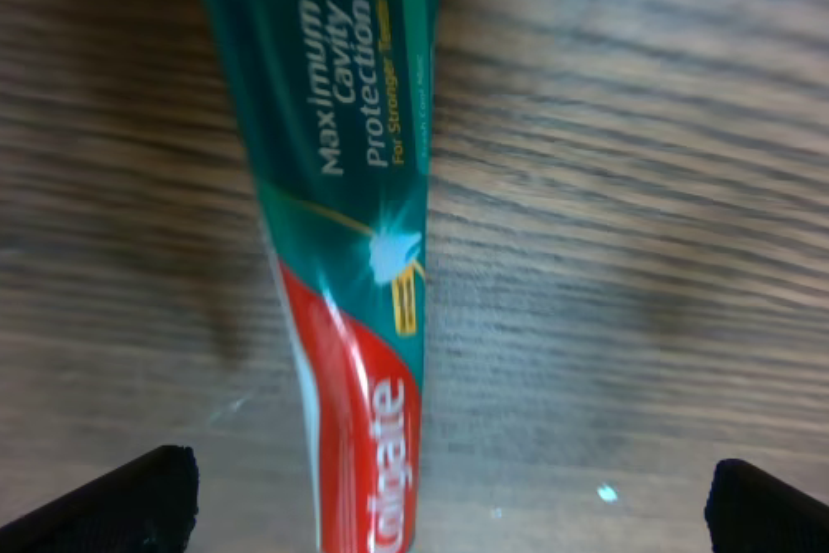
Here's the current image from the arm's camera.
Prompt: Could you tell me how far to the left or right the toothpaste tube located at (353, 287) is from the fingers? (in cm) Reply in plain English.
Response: The horizontal offset in the image from the tool tip to the toothpaste tube located at (353, 287) is 1.3cm to the left.

